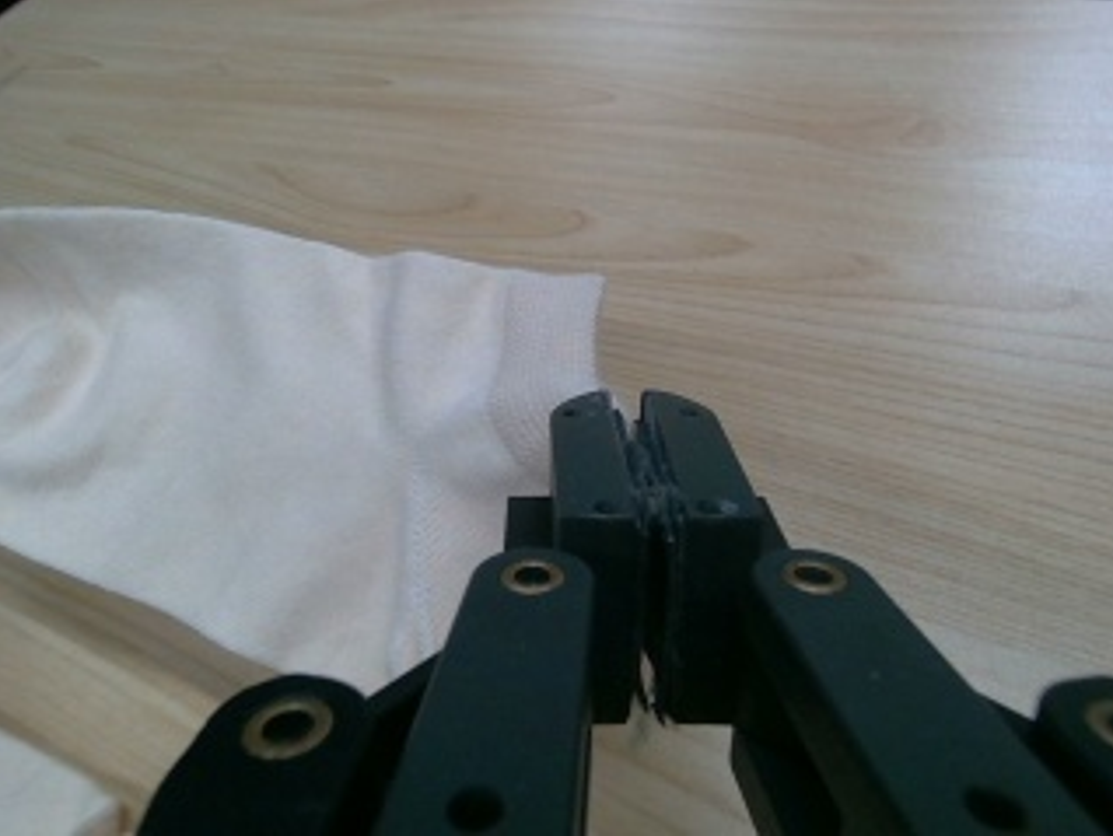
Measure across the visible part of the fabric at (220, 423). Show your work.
True span ≈ 9.1 cm
Endpoints: (190, 626), (250, 228)
Span in the image = √((250 - 190)² + (626 - 228)²) = 402 px
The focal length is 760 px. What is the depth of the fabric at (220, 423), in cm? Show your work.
Depth = focal length · true span / span in the image = 760 · 9.1 / 402 = 17.2 cm
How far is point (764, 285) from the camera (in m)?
0.206
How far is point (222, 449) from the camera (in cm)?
16.9
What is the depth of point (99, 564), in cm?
16.7
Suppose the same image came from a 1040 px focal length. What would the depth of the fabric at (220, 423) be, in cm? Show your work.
Depth = focal length · true span / span in the image = 1040 · 9.1 / 402 = 23.5 cm
